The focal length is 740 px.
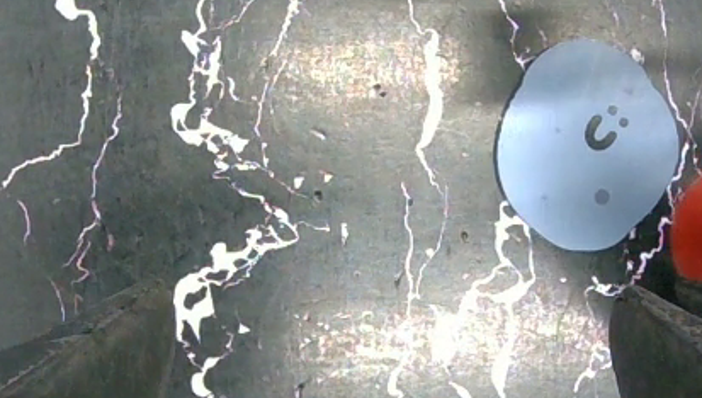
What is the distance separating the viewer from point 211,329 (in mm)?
301

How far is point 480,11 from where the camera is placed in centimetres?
30.4

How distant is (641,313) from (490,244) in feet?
0.61

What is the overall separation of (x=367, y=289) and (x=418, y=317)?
0.98 inches

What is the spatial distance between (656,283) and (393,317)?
121mm

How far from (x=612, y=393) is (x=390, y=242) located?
0.408 feet

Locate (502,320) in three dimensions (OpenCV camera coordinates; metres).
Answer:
(0.066, 0.053, 0.314)

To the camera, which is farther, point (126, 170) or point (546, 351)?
point (546, 351)

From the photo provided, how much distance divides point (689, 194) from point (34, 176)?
27.5 cm

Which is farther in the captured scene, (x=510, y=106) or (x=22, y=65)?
(x=510, y=106)

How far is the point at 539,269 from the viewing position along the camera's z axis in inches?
12.39

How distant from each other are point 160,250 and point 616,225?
0.19 meters

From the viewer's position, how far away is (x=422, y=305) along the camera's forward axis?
310mm

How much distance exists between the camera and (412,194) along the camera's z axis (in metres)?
0.31

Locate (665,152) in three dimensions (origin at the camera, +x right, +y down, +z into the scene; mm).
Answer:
(140, -21, 316)

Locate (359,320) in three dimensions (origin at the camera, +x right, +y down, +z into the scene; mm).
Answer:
(4, 51, 307)

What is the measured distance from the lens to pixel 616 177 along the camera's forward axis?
314 mm

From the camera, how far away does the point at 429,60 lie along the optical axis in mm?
303

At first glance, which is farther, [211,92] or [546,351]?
[546,351]

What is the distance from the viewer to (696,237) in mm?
321

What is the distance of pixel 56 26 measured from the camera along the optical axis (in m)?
0.29
